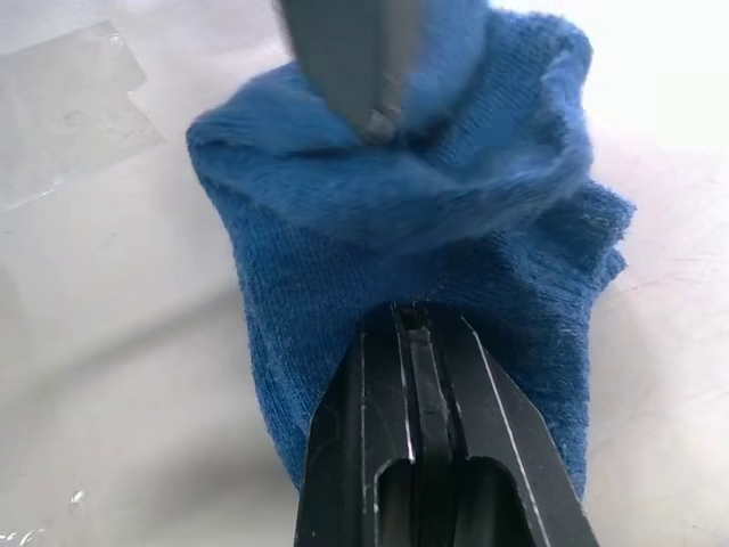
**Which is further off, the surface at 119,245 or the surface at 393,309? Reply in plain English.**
From the camera's viewpoint, the farther of the surface at 119,245 and the surface at 393,309 is the surface at 119,245.

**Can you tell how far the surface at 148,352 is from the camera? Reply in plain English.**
Judging by eye, the surface at 148,352 is 4.1 inches from the camera.

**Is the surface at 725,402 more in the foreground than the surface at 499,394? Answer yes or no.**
no

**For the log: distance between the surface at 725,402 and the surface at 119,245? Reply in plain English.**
Between the surface at 725,402 and the surface at 119,245, the distance is 5.8 inches.

